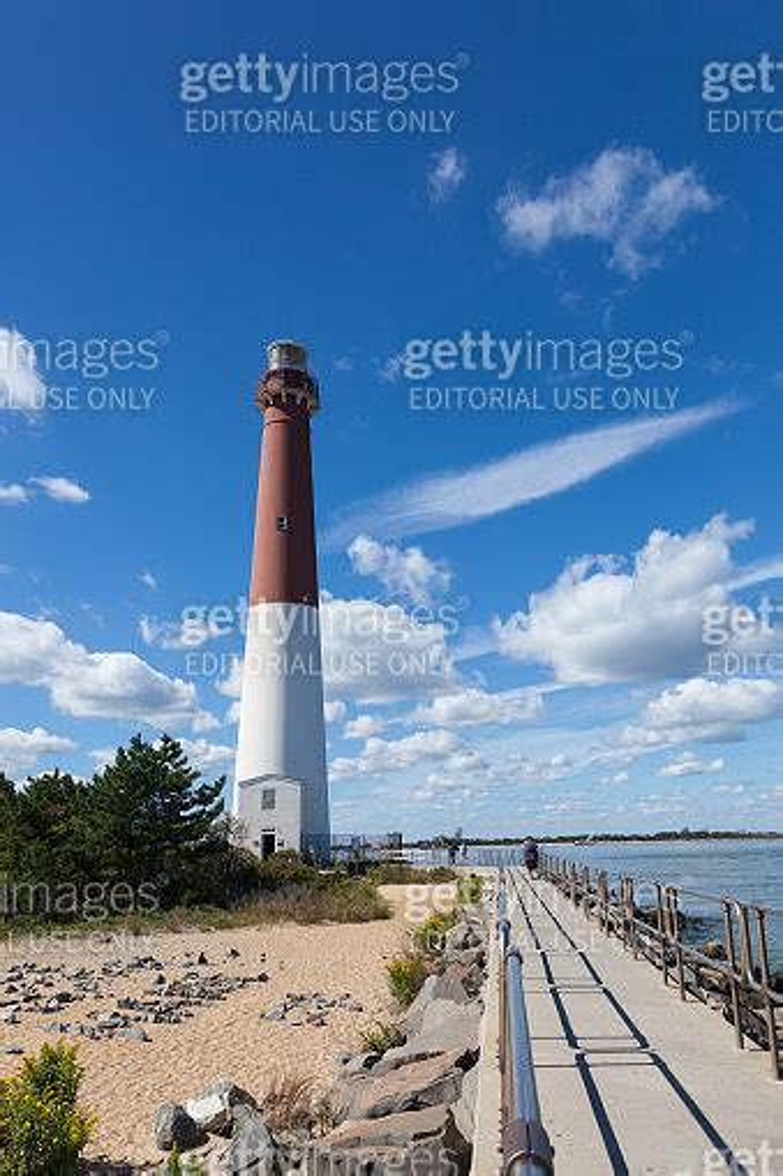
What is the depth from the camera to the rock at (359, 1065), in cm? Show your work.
Edges: (343, 1073), (378, 1054)
Physical size across the view ~ 40.3 cm
Apparent size = sqrt((378 - 343)**2 + (1073 - 1054)**2) = 40 px
Focal length ~ 920 px
Depth = focal length * physical size / apparent size = 920 * 40.3 / 40 = 926.9 cm
